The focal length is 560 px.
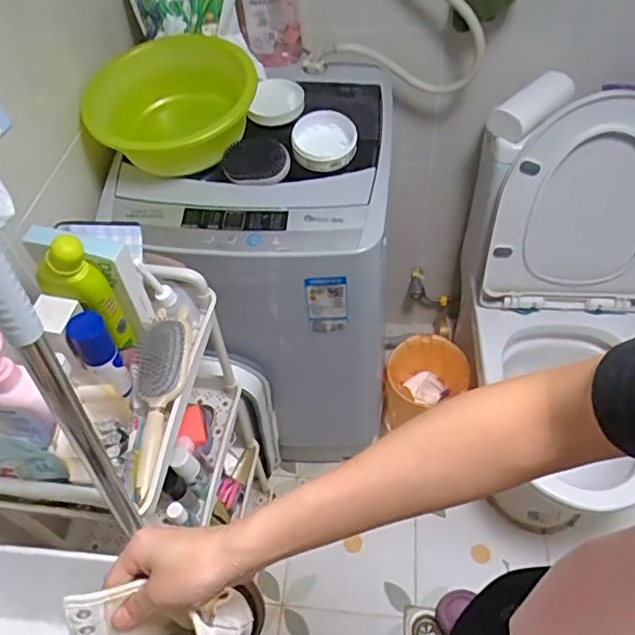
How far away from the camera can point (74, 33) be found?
3.000ft

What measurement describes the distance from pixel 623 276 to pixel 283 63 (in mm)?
786

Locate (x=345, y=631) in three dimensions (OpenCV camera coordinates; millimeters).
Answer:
(60, 683, 1222)

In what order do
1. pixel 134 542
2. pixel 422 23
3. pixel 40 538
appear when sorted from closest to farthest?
pixel 134 542 → pixel 40 538 → pixel 422 23

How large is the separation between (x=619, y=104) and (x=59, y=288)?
0.920 m

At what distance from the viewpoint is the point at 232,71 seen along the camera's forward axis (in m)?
0.876

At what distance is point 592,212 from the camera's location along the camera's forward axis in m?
1.070

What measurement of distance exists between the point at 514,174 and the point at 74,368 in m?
0.828

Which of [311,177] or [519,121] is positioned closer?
[311,177]

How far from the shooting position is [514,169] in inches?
41.04

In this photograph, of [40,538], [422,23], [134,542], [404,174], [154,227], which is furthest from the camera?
[404,174]

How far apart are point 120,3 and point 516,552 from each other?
1334 millimetres

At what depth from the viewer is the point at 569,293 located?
46.32 inches

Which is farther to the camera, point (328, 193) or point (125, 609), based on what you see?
point (328, 193)

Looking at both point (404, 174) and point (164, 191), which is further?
point (404, 174)

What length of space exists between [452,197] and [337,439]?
24.78 inches

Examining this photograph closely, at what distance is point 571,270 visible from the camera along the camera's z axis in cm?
113.7

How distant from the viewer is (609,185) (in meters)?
1.031

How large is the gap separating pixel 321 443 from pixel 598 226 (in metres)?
0.755

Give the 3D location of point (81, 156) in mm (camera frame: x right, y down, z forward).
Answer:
(-372, -255, 889)

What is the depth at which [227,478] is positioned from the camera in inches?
41.72

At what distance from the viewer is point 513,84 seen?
3.735ft

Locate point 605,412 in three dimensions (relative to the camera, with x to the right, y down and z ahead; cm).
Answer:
(15.0, 4.9, 29.2)
